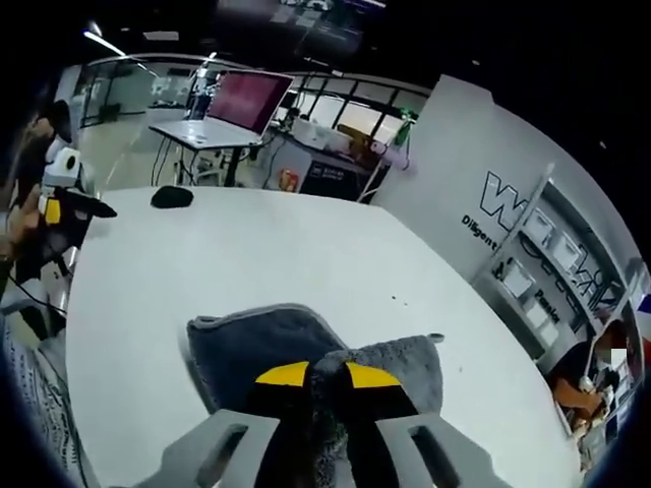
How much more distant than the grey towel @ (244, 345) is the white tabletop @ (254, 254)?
0.18 m
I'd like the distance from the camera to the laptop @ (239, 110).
0.57 m
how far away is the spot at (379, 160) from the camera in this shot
2.27 m
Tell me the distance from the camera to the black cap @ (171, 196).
0.37 m
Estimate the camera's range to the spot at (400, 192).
2.56 m
